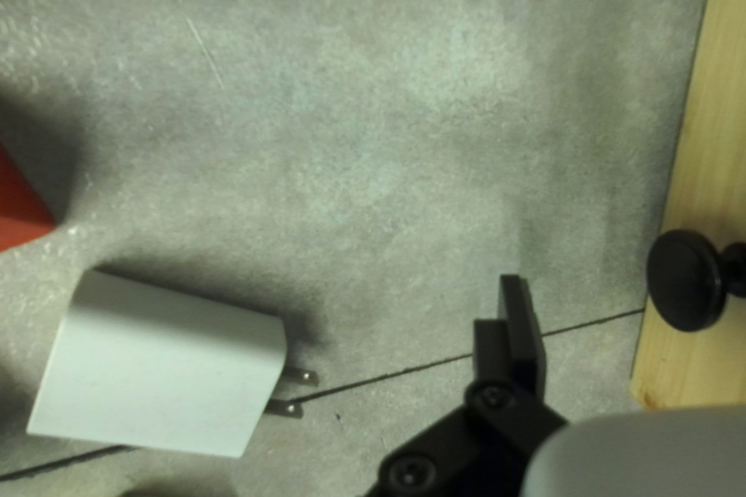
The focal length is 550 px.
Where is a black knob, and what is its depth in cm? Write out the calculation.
Pixel: (685, 281)
Edges: (690, 330), (712, 244)
Span in pixels = sqrt((712 - 690)**2 + (330 - 244)**2) = 89 px
Actual span ~ 2.8 cm
Depth = focal length * actual span / span in pixels = 550 * 2.8 / 89 = 17.3 cm
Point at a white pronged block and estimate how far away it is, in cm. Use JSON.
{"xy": [163, 363], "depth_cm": 13.8}
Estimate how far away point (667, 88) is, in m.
0.183
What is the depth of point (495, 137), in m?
0.169
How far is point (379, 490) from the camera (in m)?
0.096
